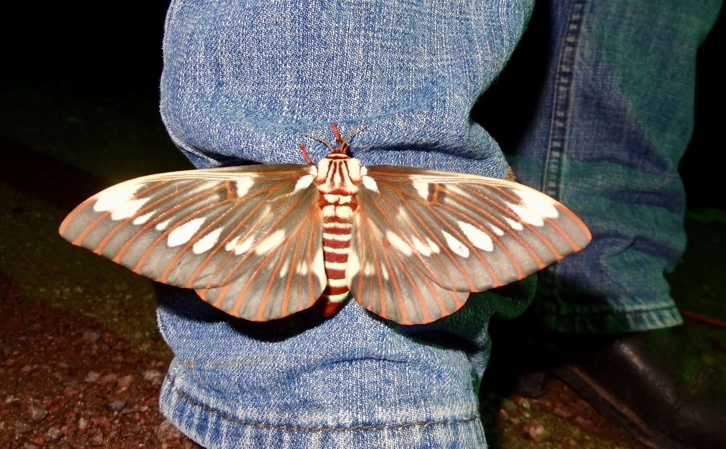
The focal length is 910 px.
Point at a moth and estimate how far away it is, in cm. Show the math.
Pixel: (328, 236)
Opposite edges: (59, 229), (590, 240)
Size in the image = √((590 − 59)² + (240 − 229)²) = 531 px
Real size ≈ 14.0 cm
Depth = focal length × real size ÷ size in the image = 910 × 14.0 ÷ 531 = 24.0 cm
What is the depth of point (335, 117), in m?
0.25
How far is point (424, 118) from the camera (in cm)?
25.0
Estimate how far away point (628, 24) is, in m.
0.36
